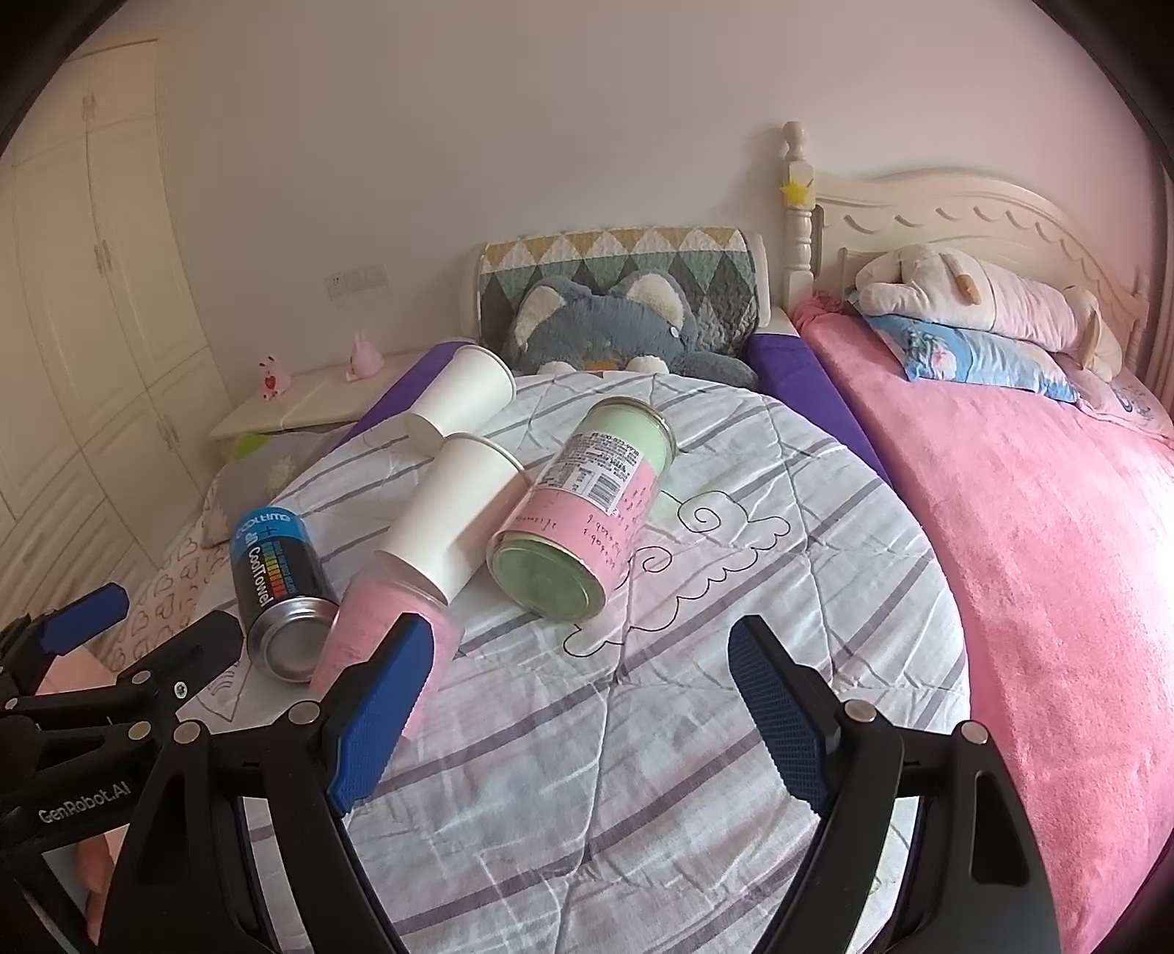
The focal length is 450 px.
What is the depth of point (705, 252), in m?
0.90
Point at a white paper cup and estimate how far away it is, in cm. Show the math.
Pixel: (475, 385)
Opposite edges: (413, 446), (500, 359)
Span in the image = sqrt((500 - 413)**2 + (446 - 359)**2) = 123 px
True span ~ 10.9 cm
Distance from the camera = focal length * true span / span in the image = 450 * 10.9 / 123 = 39.9 cm
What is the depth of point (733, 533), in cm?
27.3
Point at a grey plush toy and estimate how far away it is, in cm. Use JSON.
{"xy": [642, 326], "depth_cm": 86.8}
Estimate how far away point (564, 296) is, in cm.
90.8
